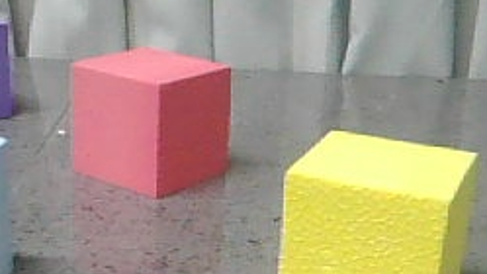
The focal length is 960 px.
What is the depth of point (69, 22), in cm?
76.3
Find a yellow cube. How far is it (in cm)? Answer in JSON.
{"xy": [376, 210], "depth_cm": 34.0}
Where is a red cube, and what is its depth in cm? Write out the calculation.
Pixel: (149, 104)
Opposite edges: (73, 122), (229, 122)
Size in the image = 229 - 73 = 156 px
Physical size ≈ 8.3 cm
Depth = focal length · physical size / size in the image = 960 · 8.3 / 156 = 51.1 cm
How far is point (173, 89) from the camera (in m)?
0.475
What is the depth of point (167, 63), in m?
0.508
